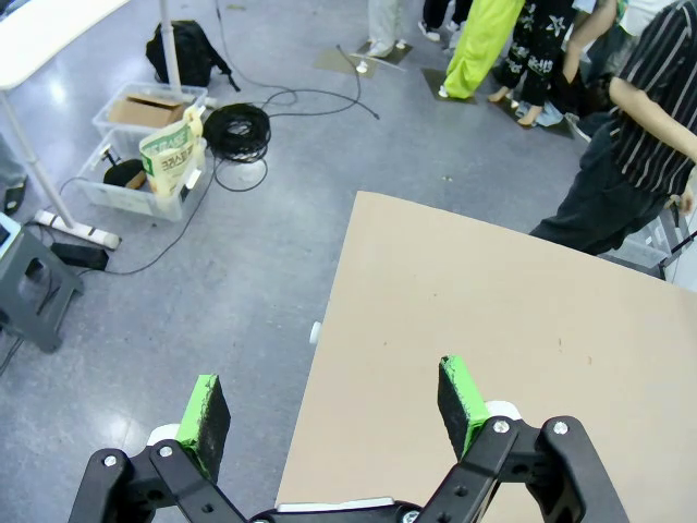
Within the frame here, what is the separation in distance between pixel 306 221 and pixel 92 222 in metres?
1.079

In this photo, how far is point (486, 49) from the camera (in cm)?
194.6

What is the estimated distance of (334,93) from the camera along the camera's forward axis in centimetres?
217.4

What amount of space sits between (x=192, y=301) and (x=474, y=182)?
1.477m

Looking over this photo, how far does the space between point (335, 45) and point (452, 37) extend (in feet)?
3.100

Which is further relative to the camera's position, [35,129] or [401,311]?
[35,129]

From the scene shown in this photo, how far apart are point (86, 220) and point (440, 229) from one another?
5.963 feet

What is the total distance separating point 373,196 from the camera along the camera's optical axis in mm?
562

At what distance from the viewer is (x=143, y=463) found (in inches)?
3.41

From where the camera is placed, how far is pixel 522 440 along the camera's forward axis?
91mm

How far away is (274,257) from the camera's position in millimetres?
1605

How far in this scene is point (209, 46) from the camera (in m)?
1.914

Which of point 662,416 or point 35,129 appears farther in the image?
point 35,129

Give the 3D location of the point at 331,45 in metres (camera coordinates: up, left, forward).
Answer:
(1.675, 0.177, 2.446)

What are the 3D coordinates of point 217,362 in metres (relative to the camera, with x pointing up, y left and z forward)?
(-0.297, 0.515, 1.375)

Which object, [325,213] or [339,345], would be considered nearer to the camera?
[339,345]

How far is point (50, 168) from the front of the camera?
5.742 ft

